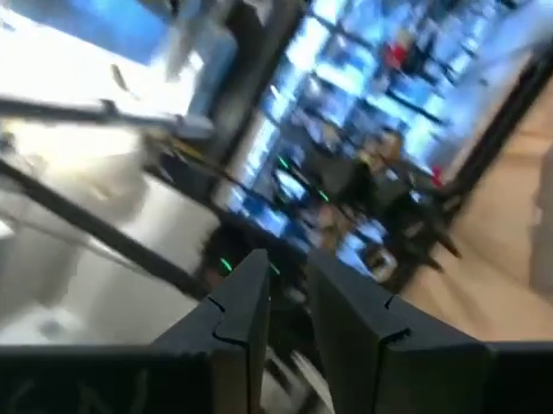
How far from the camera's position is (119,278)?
391.2 cm

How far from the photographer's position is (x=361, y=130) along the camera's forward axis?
4033 millimetres

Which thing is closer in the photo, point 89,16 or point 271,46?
point 89,16

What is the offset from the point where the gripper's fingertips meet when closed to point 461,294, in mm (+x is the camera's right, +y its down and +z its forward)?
(261, 109, 441)

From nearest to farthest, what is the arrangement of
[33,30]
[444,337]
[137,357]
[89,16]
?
[137,357] → [444,337] → [33,30] → [89,16]

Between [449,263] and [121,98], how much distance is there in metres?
3.007

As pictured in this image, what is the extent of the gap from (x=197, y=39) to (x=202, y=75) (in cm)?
32.6

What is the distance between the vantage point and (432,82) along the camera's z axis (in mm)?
3884

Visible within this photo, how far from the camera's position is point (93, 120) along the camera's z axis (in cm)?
272.8

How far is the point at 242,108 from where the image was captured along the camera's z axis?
13.348 ft

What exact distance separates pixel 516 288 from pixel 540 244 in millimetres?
59

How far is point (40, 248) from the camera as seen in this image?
11.150 ft

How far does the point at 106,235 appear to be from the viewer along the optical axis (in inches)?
32.07

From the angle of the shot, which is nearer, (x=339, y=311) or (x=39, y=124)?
(x=339, y=311)

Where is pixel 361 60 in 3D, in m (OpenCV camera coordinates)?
(0.886, -1.547, 3.978)

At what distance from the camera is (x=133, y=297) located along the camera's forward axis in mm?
3900

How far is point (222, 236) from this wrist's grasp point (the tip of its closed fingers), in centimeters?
324.5

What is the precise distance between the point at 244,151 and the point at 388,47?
1.845 metres

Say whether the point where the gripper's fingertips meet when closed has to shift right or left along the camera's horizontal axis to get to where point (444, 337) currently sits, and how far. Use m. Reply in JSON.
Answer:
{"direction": "right", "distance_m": 0.021}

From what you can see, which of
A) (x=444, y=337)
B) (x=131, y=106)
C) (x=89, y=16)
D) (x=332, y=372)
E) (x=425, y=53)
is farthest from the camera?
(x=425, y=53)

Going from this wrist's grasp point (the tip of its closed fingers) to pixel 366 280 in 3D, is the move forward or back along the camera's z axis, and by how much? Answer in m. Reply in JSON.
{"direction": "back", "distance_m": 0.025}

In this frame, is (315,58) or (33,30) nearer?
(33,30)

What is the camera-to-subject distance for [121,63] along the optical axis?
288.6cm

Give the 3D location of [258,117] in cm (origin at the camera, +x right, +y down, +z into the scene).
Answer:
(-19.9, -96.9, 406.9)

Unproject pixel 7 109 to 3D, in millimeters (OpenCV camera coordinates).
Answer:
(-1540, -557, 2060)

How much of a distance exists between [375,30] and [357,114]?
0.874 meters

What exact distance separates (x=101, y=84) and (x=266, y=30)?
1.930 m
